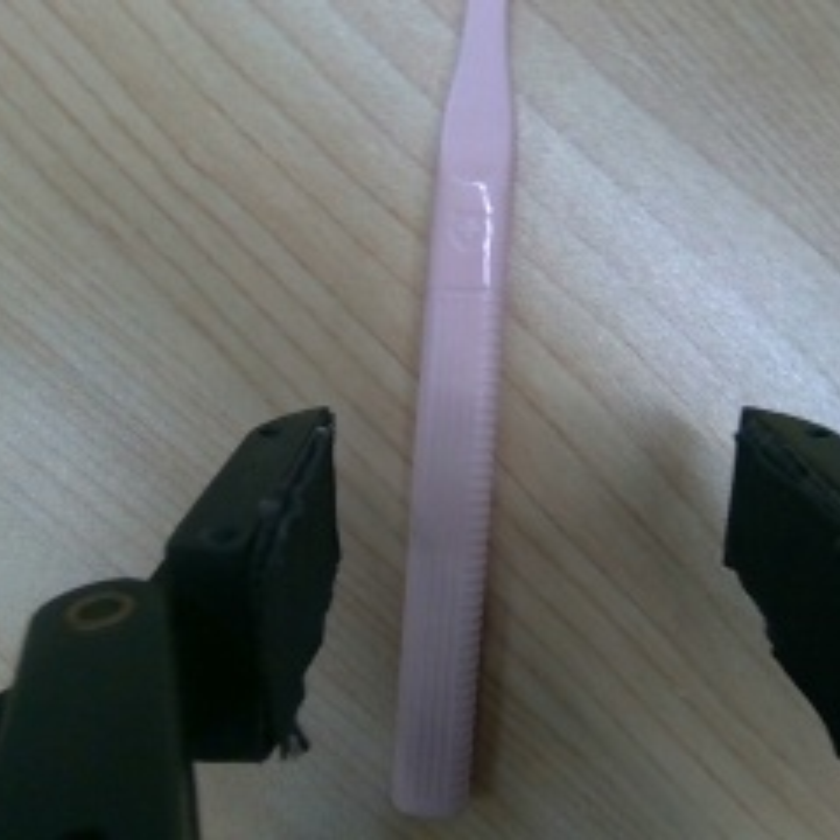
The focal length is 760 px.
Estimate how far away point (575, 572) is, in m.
0.126
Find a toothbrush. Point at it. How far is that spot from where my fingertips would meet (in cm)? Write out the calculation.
Where the fingertips would meet: pixel (527, 464), depth ≈ 11.2 cm
Toothbrush: pixel (456, 386), depth ≈ 12.2 cm
Ahead = object depth - fingertip depth = 12.2 - 11.2 = 1.0 cm
Right of the fingertips ≈ -1.1 cm
Down from the fingertips ≈ -1.2 cm
Total distance = sqrt(ahead^2 + right^2 + down^2) = sqrt(1.0^2 + (-1.1)^2 + (-1.2)^2) = 1.9 cm
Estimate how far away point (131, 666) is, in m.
0.059
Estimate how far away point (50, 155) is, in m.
0.130
